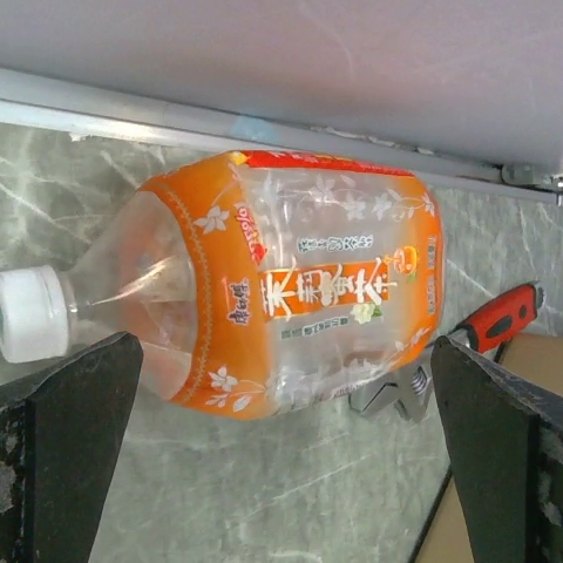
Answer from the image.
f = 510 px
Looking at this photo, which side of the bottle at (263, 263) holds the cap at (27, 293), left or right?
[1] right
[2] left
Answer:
2
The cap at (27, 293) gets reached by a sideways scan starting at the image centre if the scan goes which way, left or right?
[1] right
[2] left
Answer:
2
